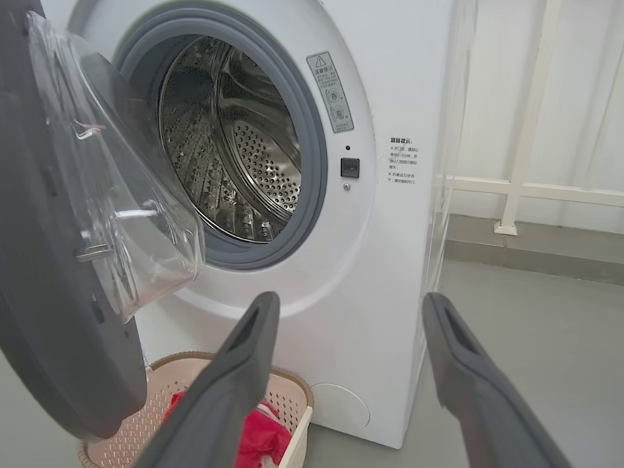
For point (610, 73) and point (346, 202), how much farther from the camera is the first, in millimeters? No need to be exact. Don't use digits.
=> four hundred ninety-one millimetres
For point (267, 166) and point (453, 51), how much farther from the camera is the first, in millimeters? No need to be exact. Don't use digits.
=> four hundred eighty-two millimetres
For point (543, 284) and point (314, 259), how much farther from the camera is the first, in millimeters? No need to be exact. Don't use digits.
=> four hundred eighty-six millimetres
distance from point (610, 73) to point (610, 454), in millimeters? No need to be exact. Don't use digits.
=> nine hundred fifty-three millimetres
